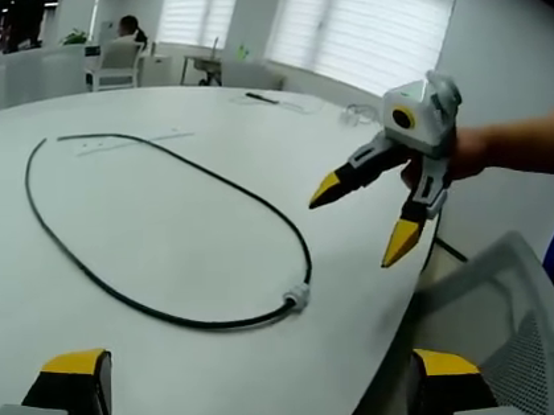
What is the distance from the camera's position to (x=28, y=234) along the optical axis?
9.43 inches

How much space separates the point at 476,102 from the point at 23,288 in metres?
2.681

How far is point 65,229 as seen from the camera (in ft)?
0.888

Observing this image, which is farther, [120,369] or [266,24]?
[266,24]

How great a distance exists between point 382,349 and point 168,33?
16.163ft

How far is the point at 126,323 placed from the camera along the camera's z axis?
20.5 cm

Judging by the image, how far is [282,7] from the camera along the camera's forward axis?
8.427 feet

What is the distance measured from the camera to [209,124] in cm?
74.5

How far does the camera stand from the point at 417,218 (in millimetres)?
242

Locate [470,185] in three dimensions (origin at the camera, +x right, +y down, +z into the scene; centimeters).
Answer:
(167.3, -22.4, 199.9)

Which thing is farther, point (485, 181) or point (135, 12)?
point (135, 12)

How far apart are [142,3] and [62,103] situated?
202.74 inches

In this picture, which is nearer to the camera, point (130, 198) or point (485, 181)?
point (130, 198)

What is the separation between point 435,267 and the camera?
1988mm

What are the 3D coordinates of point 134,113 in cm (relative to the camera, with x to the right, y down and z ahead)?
(-41.2, -28.7, 71.3)

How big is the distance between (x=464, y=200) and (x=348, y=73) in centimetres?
158.6

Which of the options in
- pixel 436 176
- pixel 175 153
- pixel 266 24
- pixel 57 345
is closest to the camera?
pixel 57 345

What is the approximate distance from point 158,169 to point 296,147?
422 millimetres

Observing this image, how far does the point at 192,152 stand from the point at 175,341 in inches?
16.68

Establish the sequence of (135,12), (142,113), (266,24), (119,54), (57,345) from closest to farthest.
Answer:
(57,345) < (142,113) < (119,54) < (266,24) < (135,12)

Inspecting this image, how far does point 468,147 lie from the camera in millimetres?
269

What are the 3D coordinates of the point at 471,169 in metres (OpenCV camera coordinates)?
(0.234, -0.050, 0.276)

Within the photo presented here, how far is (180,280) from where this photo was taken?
26.8 cm
